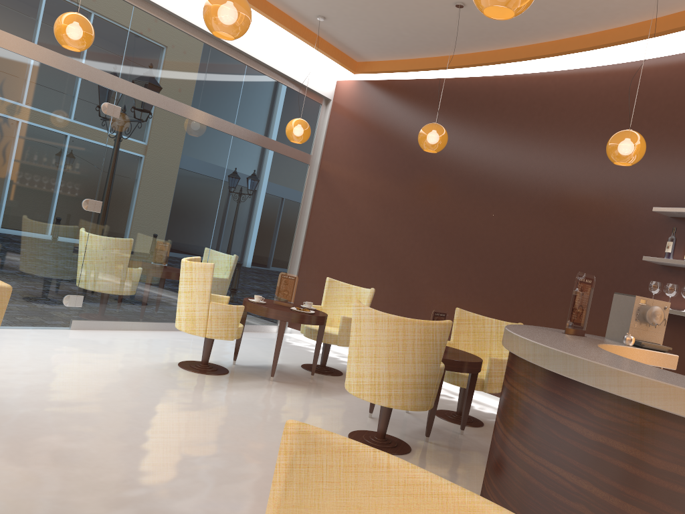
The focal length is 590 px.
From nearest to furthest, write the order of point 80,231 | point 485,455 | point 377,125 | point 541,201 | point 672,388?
point 672,388
point 485,455
point 80,231
point 541,201
point 377,125

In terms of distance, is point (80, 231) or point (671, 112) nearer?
point (671, 112)

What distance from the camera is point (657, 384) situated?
7.10ft

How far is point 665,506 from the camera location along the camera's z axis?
2128mm

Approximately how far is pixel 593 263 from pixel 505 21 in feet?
8.65

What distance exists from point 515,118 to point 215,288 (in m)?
4.23

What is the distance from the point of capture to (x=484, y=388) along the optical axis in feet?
17.6

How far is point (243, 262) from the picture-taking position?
795cm

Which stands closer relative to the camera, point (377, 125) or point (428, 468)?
point (428, 468)

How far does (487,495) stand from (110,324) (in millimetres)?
4737

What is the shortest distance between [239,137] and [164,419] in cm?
439

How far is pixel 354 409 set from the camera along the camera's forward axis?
5.24 m

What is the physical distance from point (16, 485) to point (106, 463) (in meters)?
0.49

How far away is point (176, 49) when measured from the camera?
659cm

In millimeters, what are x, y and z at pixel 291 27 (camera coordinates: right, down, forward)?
(-613, -2790, 7204)

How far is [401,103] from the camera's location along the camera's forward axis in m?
8.02

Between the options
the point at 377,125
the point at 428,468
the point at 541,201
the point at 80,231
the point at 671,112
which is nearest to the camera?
the point at 428,468

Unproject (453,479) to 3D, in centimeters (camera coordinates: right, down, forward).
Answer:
(74, 148, 394)

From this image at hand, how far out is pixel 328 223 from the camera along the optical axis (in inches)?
335

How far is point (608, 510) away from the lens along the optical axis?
2292 millimetres

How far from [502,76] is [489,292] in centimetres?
260

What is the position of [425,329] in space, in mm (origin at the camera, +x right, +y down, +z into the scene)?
(562, 493, 4033)

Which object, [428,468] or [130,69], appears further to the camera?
[130,69]
